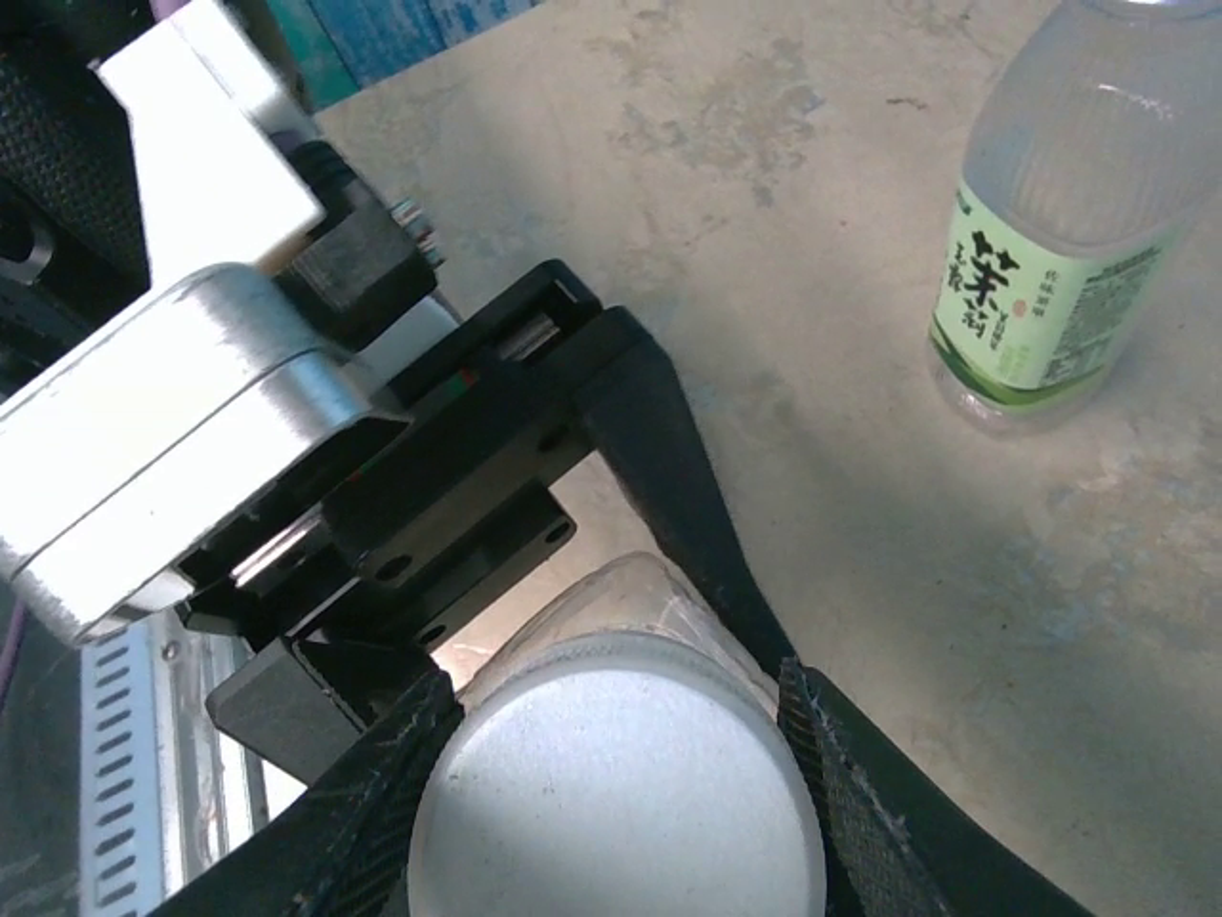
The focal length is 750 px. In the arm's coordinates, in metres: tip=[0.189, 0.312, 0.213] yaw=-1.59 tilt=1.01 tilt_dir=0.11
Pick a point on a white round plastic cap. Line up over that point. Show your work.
White round plastic cap: pixel (617, 784)
Where the gripper would land: (622, 709)
Error right in the image ≈ 0.003 m
Error up in the image ≈ -0.011 m
Image right, in the arm's axes = (cos(yaw), sin(yaw)) = (cos(-1.59), sin(-1.59)) = (-0.019, -1.000)
Image up, in the arm's axes = (-sin(yaw), cos(yaw)) = (1.000, -0.019)
Move = error right · image right + error up · image up = 0.003 · (-0.019, -1.000) + (-0.011) · (1.000, -0.019) = (-0.011, -0.003) m
Target = tip + move = (0.189, 0.312) + (-0.011, -0.003) = (0.178, 0.309) m
Distance to move = √((-0.011)² + (-0.003)²) = 0.011 m
Already lined up (within 0.02 m)? 0.011 < 0.02, so yes
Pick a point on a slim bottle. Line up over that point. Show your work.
Slim bottle: pixel (1093, 163)
Where the gripper would land: (622, 709)
Error right in the image ≈ 0.115 m
Error up in the image ≈ 0.145 m
Image right, in the arm's axes = (cos(yaw), sin(yaw)) = (cos(-1.59), sin(-1.59)) = (-0.019, -1.000)
Image up, in the arm's axes = (-sin(yaw), cos(yaw)) = (1.000, -0.019)
Move = error right · image right + error up · image up = 0.115 · (-0.019, -1.000) + 0.145 · (1.000, -0.019) = (0.143, -0.118) m
Target = tip + move = (0.189, 0.312) + (0.143, -0.118) = (0.332, 0.194) m
Distance to move = √(0.143² + (-0.118)²) = 0.185 m
Already lined up (within 0.02 m)? 0.185 ≥ 0.02, so no
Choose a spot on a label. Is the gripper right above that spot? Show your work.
Label: pixel (1028, 319)
Where the gripper would land: (622, 709)
Error right in the image ≈ 0.111 m
Error up in the image ≈ 0.141 m
Image right, in the arm's axes = (cos(yaw), sin(yaw)) = (cos(-1.59), sin(-1.59)) = (-0.019, -1.000)
Image up, in the arm's axes = (-sin(yaw), cos(yaw)) = (1.000, -0.019)
Move = error right · image right + error up · image up = 0.111 · (-0.019, -1.000) + 0.141 · (1.000, -0.019) = (0.139, -0.114) m
Target = tip + move = (0.189, 0.312) + (0.139, -0.114) = (0.328, 0.198) m
Distance to move = √(0.139² + (-0.114)²) = 0.180 m
Lined up (within 0.02 m)? 0.180 ≥ 0.02, so no
